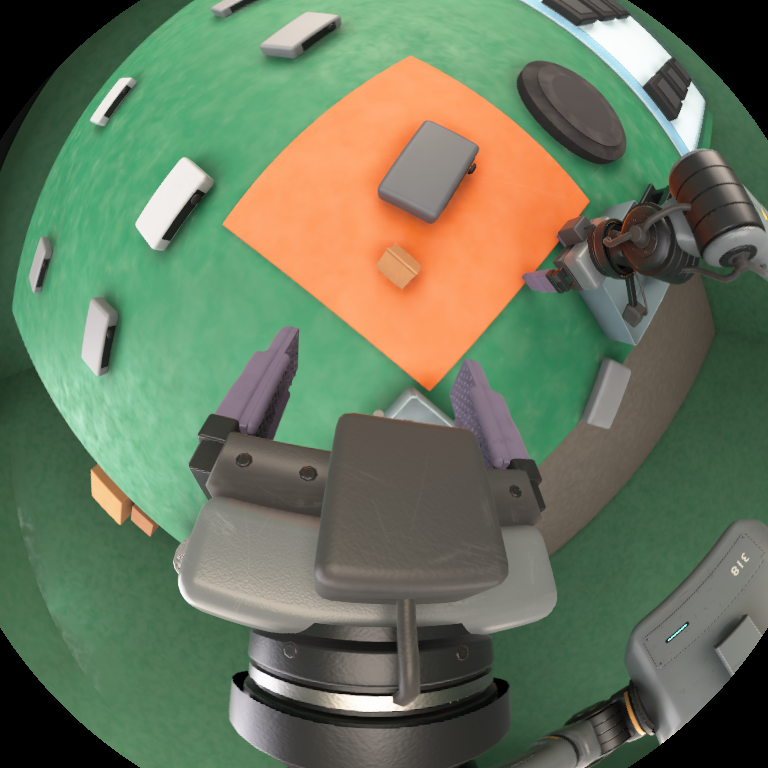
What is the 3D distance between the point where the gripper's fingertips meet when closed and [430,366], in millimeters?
247

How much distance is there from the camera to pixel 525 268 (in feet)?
1.155

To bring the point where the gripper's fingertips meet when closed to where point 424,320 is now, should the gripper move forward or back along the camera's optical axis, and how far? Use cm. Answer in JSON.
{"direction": "forward", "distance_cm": 21.7}

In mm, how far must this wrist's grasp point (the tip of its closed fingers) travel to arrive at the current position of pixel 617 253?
259

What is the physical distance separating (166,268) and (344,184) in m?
0.331

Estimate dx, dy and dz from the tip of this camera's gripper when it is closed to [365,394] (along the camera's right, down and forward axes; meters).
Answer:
(-0.025, 0.028, 0.253)

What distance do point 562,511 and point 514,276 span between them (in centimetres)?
191.4

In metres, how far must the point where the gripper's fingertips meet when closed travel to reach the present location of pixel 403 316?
0.232

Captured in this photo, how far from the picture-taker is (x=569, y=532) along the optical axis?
160.6 cm

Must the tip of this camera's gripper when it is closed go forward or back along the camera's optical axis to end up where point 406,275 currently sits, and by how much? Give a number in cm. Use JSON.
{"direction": "forward", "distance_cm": 16.9}

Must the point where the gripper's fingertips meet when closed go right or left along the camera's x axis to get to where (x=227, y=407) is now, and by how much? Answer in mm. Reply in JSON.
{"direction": "left", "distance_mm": 54}

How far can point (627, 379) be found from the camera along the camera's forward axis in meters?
0.382

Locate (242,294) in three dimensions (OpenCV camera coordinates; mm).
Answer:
(-214, -135, 362)

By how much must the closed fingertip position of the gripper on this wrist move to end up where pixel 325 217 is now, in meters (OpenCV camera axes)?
(-0.079, -0.220, 0.171)

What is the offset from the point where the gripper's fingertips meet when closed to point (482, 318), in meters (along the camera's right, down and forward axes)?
(0.146, -0.083, 0.217)

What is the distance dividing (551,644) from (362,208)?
8.374ft

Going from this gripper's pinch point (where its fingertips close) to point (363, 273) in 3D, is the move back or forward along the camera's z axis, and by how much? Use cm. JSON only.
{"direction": "forward", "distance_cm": 19.6}

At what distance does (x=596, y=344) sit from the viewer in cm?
39.3

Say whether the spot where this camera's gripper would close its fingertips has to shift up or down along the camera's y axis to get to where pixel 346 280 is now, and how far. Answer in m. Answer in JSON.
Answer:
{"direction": "up", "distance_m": 0.130}

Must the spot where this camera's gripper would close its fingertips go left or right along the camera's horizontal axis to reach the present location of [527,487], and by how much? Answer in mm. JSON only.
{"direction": "right", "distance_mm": 48}
